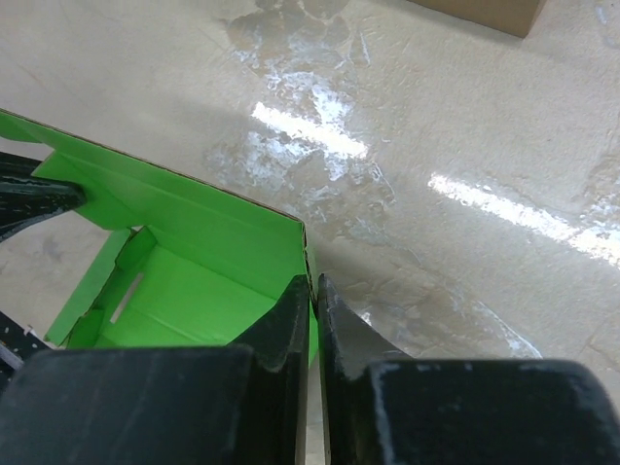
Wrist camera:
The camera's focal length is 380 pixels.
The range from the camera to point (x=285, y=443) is 64 mm.
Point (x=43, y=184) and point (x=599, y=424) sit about 201 mm from each other.
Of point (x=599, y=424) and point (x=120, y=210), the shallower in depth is point (x=599, y=424).
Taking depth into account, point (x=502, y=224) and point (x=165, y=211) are 164 mm apart.
